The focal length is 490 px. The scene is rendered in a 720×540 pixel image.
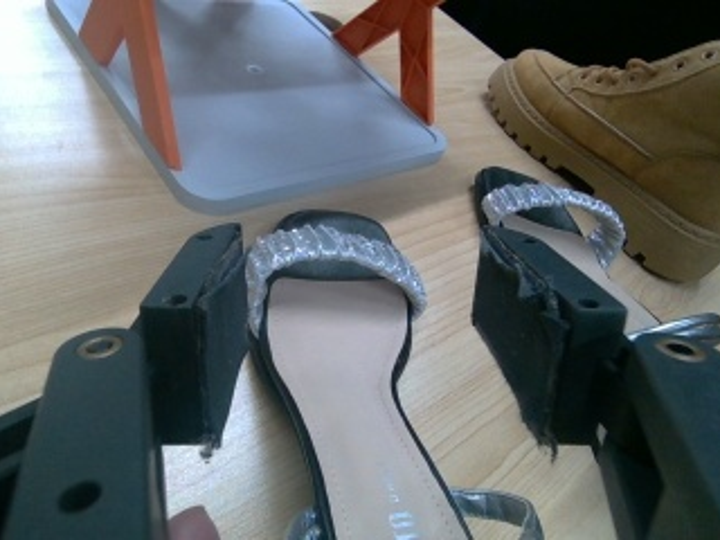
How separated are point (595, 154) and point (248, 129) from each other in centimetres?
30.4

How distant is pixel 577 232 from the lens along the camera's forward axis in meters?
0.39

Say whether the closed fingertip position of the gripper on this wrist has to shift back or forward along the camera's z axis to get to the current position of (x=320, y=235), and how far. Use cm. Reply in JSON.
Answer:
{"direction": "forward", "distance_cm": 12.7}

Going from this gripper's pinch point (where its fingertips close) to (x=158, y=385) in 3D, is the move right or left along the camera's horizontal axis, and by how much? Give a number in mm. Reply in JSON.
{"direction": "left", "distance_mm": 31}

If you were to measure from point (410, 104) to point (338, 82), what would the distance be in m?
0.07

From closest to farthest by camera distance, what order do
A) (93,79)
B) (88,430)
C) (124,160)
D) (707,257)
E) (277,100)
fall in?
(88,430)
(124,160)
(93,79)
(277,100)
(707,257)

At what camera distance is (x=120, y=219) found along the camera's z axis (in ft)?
0.83

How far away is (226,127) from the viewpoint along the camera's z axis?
1.061 ft

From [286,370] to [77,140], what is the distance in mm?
193

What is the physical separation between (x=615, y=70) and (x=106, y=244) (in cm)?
42.3

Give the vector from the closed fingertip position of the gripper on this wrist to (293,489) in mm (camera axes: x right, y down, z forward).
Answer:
(-25, 95, 90)

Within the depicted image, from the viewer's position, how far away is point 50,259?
221 millimetres

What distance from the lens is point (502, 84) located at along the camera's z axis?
50.5cm

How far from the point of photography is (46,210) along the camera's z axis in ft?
0.78

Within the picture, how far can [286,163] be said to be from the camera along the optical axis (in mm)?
322

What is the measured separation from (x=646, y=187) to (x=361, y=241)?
0.958ft

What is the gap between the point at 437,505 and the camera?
169 millimetres

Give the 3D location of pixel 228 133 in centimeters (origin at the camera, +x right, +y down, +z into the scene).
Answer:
(-8.8, -9.0, 31.9)

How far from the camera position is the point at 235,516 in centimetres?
18.3

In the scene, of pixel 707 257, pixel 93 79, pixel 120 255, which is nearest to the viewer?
pixel 120 255

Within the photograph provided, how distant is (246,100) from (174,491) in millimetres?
271

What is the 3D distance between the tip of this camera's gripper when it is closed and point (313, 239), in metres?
0.12

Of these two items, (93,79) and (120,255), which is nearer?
(120,255)

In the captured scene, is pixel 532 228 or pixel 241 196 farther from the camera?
pixel 532 228

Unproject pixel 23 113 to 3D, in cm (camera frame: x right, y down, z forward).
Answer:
(-19.9, -9.3, 27.5)

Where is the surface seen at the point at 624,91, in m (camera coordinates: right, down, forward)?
(0.214, -0.146, 0.408)

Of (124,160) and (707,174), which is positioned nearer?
(124,160)
